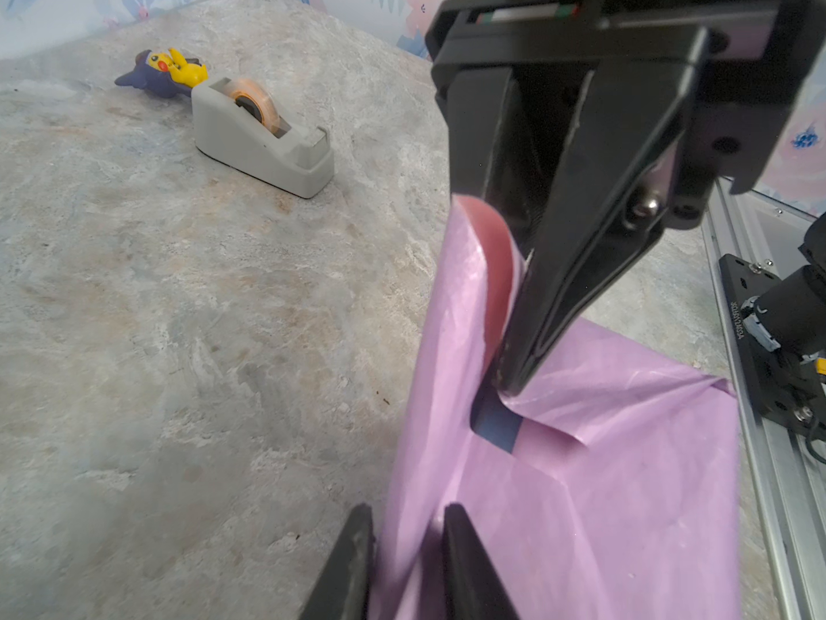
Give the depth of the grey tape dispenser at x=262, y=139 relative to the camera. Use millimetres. About 324 millimetres.
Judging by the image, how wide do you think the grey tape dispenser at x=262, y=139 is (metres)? I'd put it at 0.059 metres.
